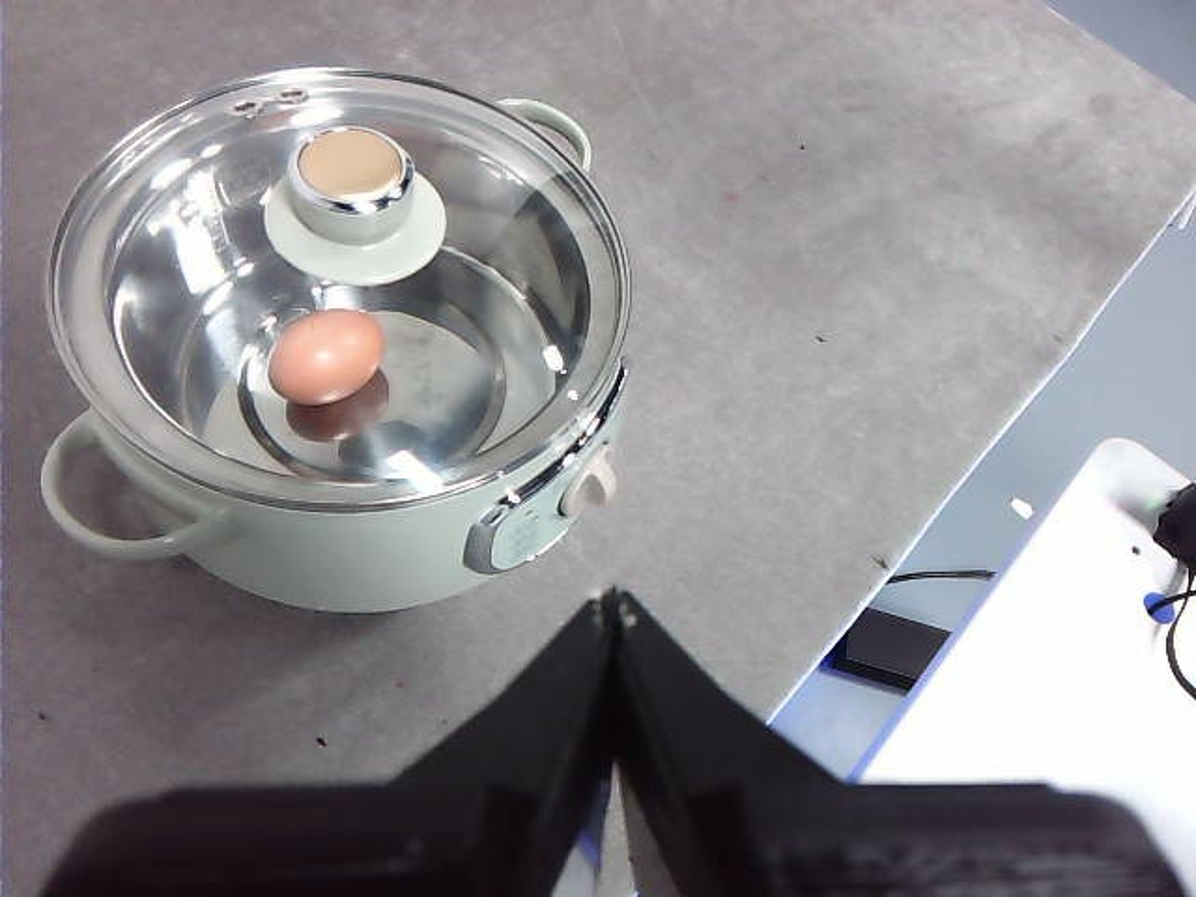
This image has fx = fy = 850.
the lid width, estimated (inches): 9.6
